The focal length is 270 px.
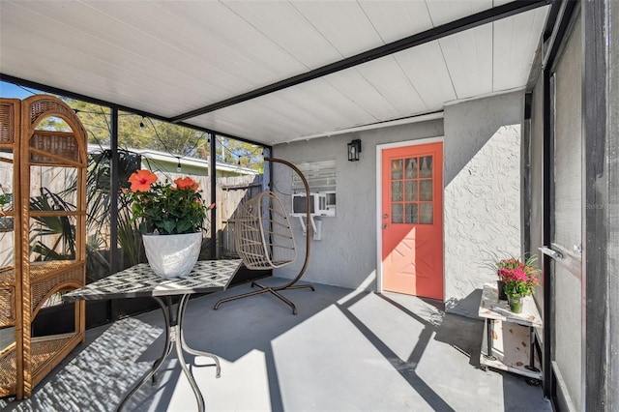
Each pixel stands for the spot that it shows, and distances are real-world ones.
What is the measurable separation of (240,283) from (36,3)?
149 inches

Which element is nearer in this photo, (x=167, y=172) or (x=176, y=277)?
(x=176, y=277)

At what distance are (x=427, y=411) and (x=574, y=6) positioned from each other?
2239 millimetres

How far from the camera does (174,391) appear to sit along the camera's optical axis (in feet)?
5.93

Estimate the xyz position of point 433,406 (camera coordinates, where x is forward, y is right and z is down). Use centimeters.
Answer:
(164, 75, 120)

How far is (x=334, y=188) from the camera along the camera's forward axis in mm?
4332

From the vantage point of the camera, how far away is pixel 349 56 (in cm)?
207

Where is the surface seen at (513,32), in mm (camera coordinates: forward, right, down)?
(1810, 1348, -1149)

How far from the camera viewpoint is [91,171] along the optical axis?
2.89 m

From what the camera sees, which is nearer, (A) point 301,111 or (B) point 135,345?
(B) point 135,345

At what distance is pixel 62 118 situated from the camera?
2141mm

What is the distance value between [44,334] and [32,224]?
988mm

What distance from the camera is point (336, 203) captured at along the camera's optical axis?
426 centimetres

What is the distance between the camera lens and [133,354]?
227 cm

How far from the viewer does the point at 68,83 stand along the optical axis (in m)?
2.45

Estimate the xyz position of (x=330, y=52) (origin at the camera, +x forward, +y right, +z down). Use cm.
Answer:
(202, 15, -113)

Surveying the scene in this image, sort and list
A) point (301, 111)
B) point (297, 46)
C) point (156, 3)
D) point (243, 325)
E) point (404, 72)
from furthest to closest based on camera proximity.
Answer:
point (301, 111) → point (243, 325) → point (404, 72) → point (297, 46) → point (156, 3)

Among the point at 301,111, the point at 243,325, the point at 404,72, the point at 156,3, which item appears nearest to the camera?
the point at 156,3

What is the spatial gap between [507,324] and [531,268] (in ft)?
2.08

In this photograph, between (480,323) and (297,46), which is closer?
(297,46)

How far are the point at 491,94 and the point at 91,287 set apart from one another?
3.68 meters

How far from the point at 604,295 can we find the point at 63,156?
335 cm

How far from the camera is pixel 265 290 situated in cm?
366
